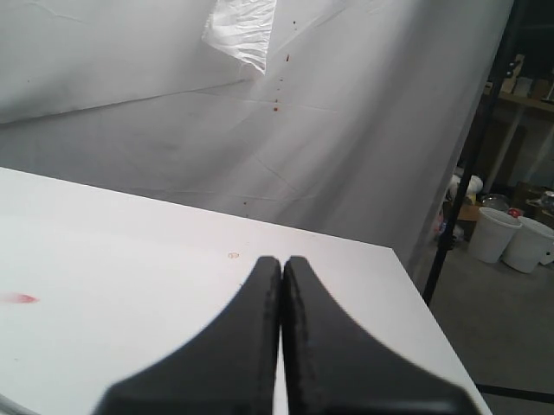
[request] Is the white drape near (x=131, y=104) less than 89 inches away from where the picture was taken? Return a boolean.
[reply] True
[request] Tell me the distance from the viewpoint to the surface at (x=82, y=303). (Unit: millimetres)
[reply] 442 millimetres
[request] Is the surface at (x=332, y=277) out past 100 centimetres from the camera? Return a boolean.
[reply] False
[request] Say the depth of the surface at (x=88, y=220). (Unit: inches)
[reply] 23.5 inches
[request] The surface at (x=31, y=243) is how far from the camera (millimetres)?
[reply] 513 millimetres
